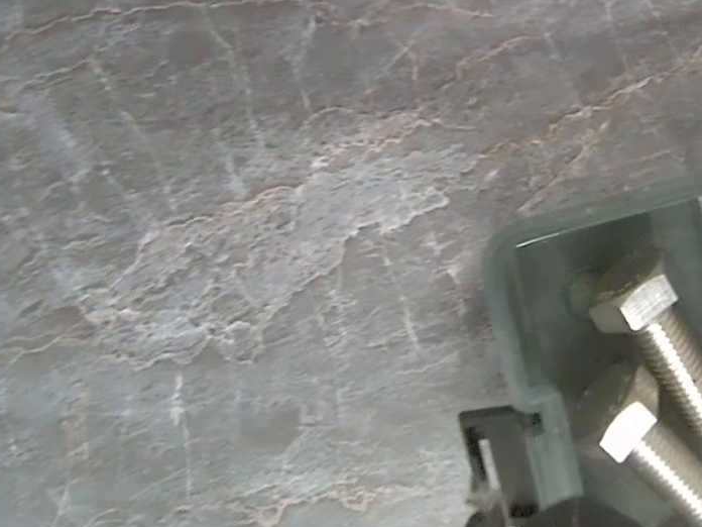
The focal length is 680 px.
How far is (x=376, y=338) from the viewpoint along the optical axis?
7.65 inches

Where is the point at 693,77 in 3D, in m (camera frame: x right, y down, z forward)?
(0.096, -0.049, 0.172)

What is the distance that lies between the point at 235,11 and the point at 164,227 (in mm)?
55

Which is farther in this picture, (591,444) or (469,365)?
(469,365)

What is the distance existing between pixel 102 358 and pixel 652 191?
148 mm

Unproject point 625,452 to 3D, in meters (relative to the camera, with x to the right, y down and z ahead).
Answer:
(0.069, 0.046, 0.167)

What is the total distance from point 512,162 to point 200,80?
0.08 meters

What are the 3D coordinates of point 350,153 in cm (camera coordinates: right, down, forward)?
(0.1, -2.8, 19.0)

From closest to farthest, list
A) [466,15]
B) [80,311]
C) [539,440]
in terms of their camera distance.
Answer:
[539,440]
[466,15]
[80,311]

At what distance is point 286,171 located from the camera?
0.19 metres

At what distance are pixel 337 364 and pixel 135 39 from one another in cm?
9.4

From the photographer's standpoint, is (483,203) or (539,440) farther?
(483,203)

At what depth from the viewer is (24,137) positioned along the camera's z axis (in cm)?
20.1

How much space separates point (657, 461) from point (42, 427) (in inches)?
6.13

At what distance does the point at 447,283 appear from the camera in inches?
7.47

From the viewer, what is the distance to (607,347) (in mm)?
182

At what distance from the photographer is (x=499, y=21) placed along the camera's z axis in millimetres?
179

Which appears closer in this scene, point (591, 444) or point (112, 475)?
point (591, 444)

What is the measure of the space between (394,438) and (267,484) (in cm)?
3.4

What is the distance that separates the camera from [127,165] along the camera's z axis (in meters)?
0.20

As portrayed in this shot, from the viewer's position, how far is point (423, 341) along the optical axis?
193mm

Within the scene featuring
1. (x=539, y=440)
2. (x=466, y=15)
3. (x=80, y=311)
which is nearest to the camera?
(x=539, y=440)

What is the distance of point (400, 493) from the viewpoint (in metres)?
0.20
